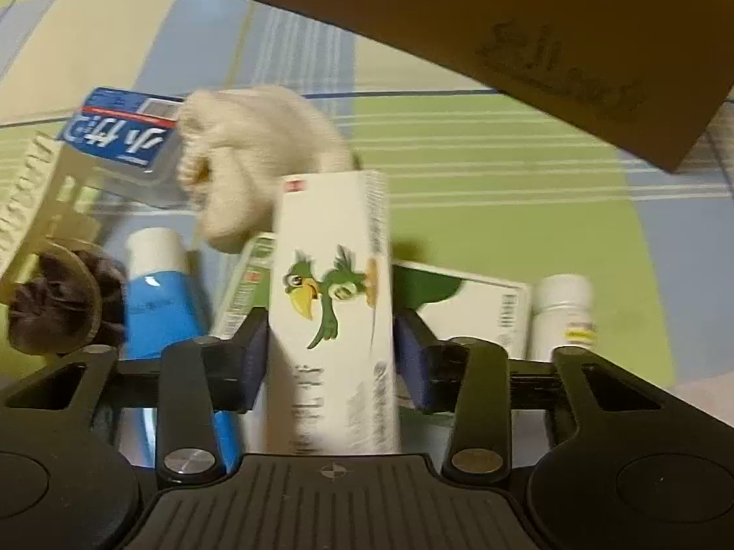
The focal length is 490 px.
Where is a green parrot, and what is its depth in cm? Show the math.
Position in the image: (342, 282)
Edges: (292, 304), (376, 271)
Span in pixels = sqrt((376 - 292)^2 + (304 - 271)^2) = 90 px
Physical span: about 2.6 cm
Distance = focal length * physical span / span in pixels = 490 * 2.6 / 90 = 14.2 cm
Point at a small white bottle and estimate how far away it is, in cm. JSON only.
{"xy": [561, 321], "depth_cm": 16.9}
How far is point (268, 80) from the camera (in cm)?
28.9
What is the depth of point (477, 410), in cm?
7.0
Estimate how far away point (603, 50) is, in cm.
20.0
